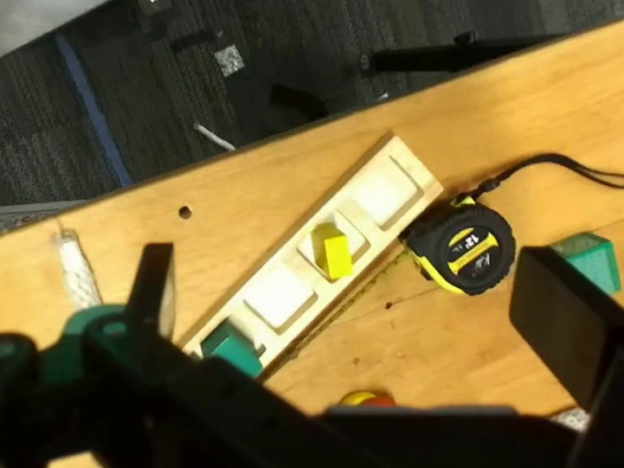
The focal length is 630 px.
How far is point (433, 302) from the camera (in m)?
0.465
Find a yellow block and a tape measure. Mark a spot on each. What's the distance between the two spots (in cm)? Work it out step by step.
Yellow block: at (331, 241), depth ~ 41.5 cm
Tape measure: at (461, 243), depth ~ 43.0 cm
Offset across the image ~ 9.1 cm
Depth offset = 43.0 - 41.5 = 1.5 cm
Total distance = sqrt(offset across the image**2 + depth offset**2) = sqrt(9.1**2 + 1.5**2) = 9.2 cm
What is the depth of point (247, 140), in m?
1.315
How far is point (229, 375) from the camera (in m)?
0.095
